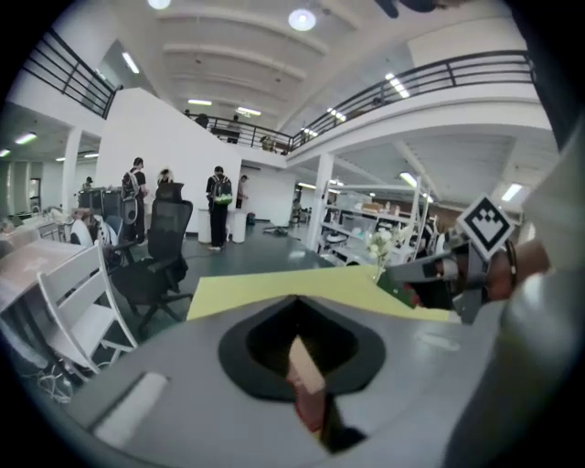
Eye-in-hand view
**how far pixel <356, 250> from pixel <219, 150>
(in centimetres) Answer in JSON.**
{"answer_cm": 368.0}

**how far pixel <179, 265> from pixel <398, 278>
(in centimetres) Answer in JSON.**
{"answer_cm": 128.8}

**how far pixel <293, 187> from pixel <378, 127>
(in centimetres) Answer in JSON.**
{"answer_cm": 476.9}

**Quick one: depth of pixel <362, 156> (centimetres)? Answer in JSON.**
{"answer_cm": 315.9}

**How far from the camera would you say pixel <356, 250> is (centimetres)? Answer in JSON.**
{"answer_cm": 262.4}

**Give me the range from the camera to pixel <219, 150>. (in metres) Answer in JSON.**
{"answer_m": 2.641}

